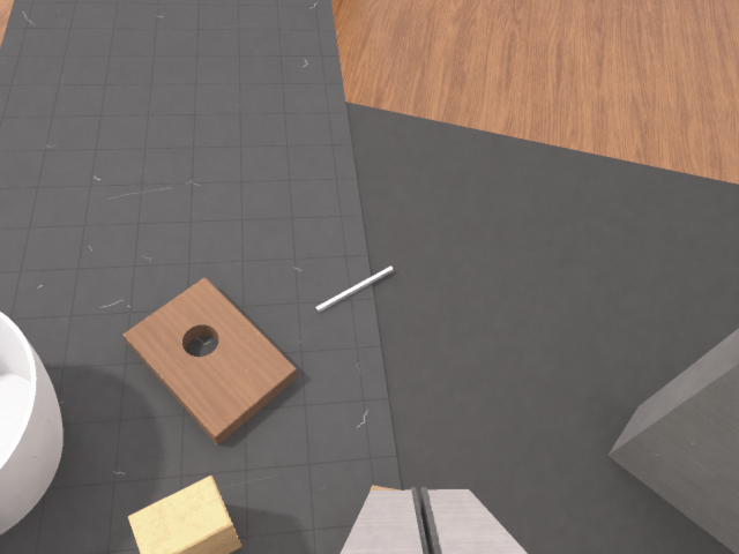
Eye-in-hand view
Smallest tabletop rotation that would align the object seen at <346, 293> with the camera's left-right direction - 35 degrees
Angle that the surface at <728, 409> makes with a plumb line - 0 degrees
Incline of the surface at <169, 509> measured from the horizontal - 0 degrees
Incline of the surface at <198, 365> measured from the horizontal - 0 degrees
